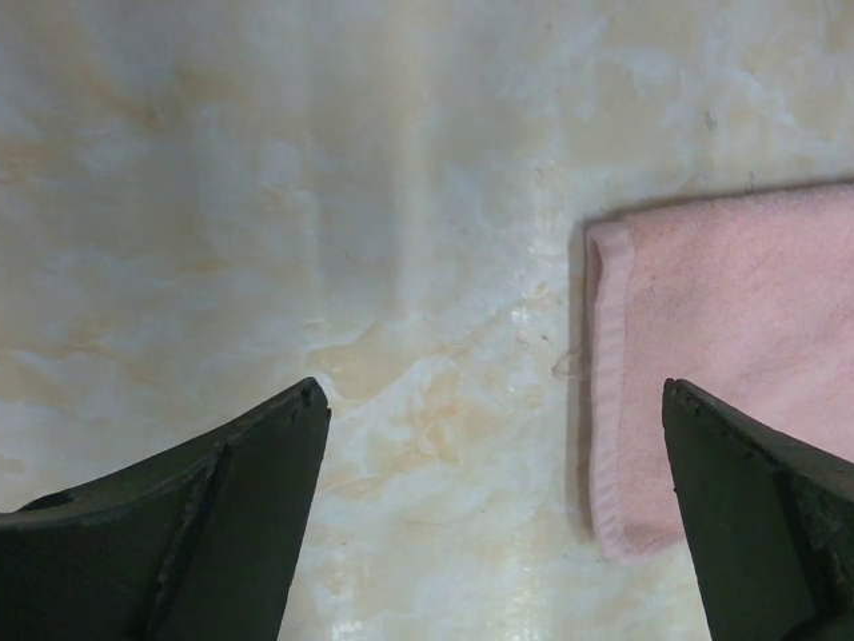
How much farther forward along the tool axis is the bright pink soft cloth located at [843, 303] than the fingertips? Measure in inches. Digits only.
4.7
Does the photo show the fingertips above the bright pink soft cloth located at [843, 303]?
no
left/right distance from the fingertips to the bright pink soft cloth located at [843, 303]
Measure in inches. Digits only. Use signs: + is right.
7.2
